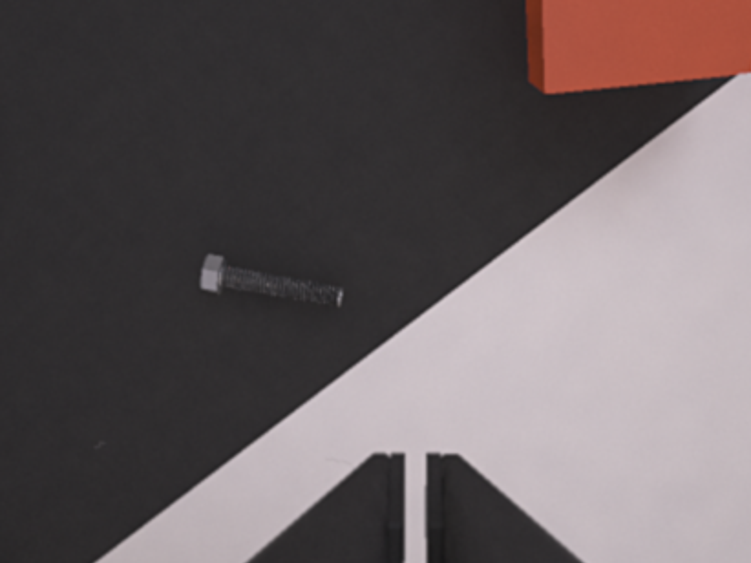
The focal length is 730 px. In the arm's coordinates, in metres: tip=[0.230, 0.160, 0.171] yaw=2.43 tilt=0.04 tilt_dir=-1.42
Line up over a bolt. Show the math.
Bolt: at (264, 282)
Where the gripper would land: (427, 264)
Error right in the picture ~ -0.044 m
Error up in the picture ~ -0.004 m
Picture right, in the arm's axes = (cos(yaw), sin(yaw)) = (cos(2.43), sin(2.43)) = (-0.757, 0.653)
Picture up, in the arm's axes = (-sin(yaw), cos(yaw)) = (-0.653, -0.757)
Move = error right * picture right + error up * picture up = -0.044 * (-0.757, 0.653) + (-0.004) * (-0.653, -0.757) = (0.036, -0.026) m
Goal = tip + move = (0.230, 0.160) + (0.036, -0.026) = (0.266, 0.134) m
Distance to move = sqrt(0.036**2 + (-0.026)**2) = 0.044 m
Lined up to begin with (within 0.02 m)? 0.044 >= 0.02, so no
